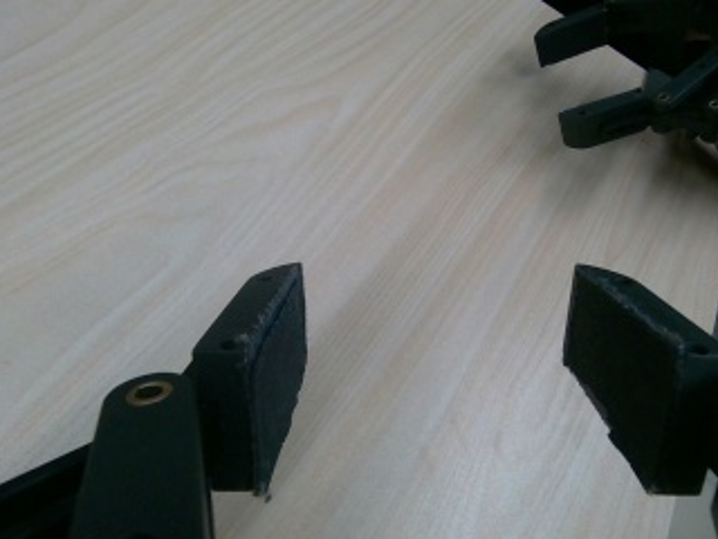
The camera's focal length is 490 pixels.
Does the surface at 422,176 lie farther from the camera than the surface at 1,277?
yep

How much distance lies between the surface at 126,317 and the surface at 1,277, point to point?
approx. 4.5 centimetres

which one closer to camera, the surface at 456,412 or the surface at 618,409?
the surface at 618,409

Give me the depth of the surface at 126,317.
approx. 18.6 centimetres

